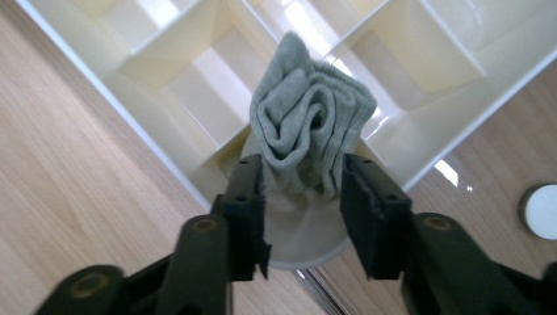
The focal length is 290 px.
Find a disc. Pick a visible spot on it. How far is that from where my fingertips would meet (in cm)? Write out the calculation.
Where the fingertips would meet: pixel (300, 173), depth ≈ 11.2 cm
Disc: pixel (541, 210), depth ≈ 18.1 cm
Ahead = object depth − fingertip depth = 18.1 − 11.2 = 6.9 cm
Right of the fingertips ≈ 16.0 cm
Down from the fingertips ≈ 2.8 cm
Distance = √(ahead² + right² + down²) = √(6.9² + 16.0² + 2.8²) = 17.6 cm
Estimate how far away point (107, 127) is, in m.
0.176
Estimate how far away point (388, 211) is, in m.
0.066
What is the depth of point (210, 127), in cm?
17.6
